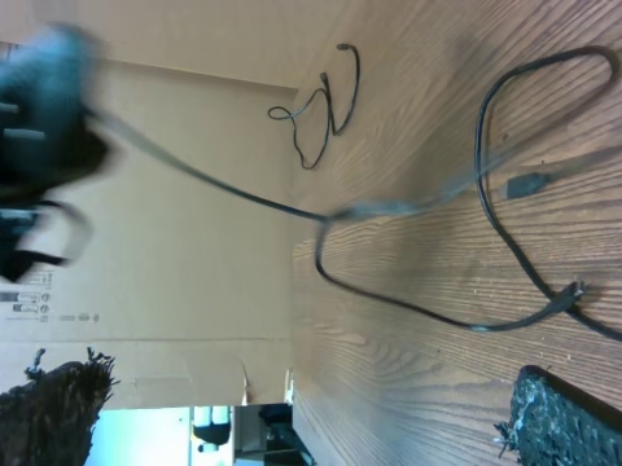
- closest between the surface at 436,426 and the surface at 402,442: the surface at 436,426
- more distant of the brown cardboard wall at pixel 185,259 / the surface at 202,38: the brown cardboard wall at pixel 185,259
